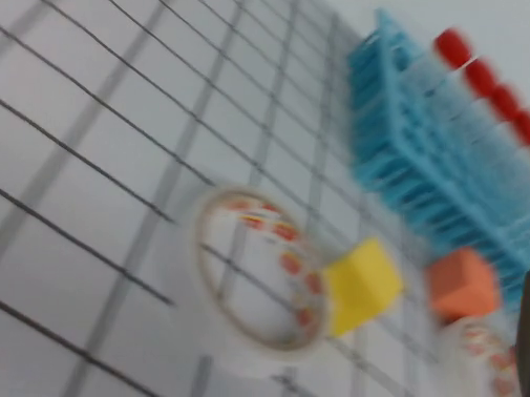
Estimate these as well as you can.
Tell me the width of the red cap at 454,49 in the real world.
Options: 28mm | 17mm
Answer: 28mm
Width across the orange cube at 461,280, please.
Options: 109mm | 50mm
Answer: 50mm
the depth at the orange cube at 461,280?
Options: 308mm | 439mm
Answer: 439mm
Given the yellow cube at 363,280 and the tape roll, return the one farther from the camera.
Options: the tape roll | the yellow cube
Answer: the yellow cube
